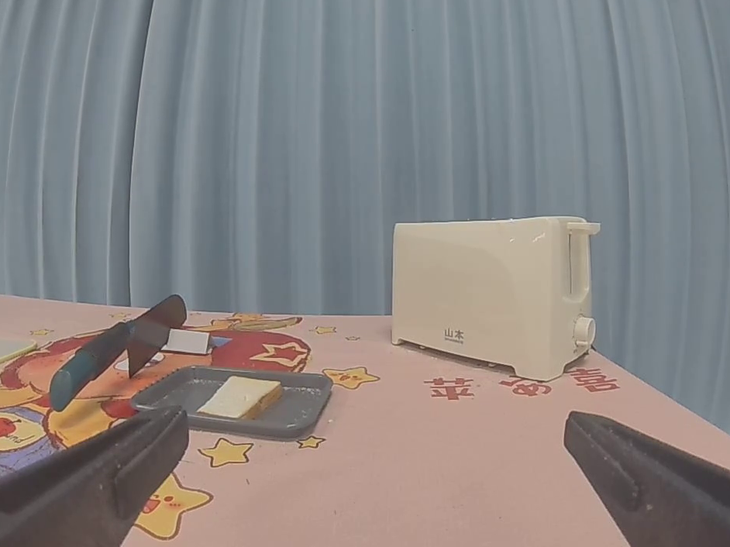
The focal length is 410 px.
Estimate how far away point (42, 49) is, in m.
1.287
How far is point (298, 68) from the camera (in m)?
1.223
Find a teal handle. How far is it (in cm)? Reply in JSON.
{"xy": [115, 350], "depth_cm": 31.2}
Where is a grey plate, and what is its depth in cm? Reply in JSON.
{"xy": [294, 411], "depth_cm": 30.6}
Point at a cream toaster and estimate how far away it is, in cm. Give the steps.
Pixel: (492, 292)
Endpoints: (493, 364), (496, 220)
Apparent size = √((496 − 493)² + (364 − 220)²) = 144 px
True size ≈ 14.9 cm
Depth = focal length × true size / apparent size = 410 × 14.9 / 144 = 42.4 cm
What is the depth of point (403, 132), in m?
1.196
